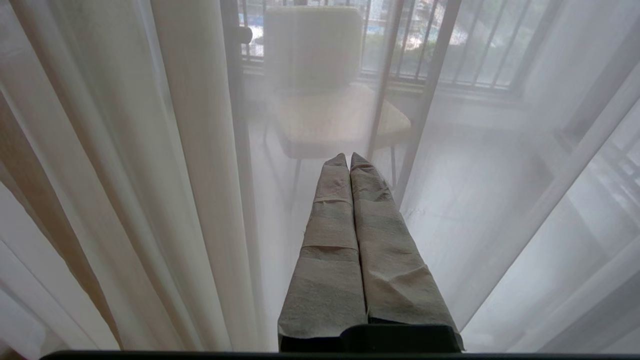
how far away is the surface at (27, 77) from the camera in this shot
Approx. 12.7 in
How far away does the surface at (188, 241) sit from the point where this was shot?
Approx. 21.8 in
Is the surface at (146, 331) more in the foreground than the surface at (37, 282)? Answer yes or no.
No
From the camera, how far is the surface at (36, 275)?
Approx. 20.2 in
I'd like the distance from the camera to the surface at (32, 270).
Approx. 19.8 in
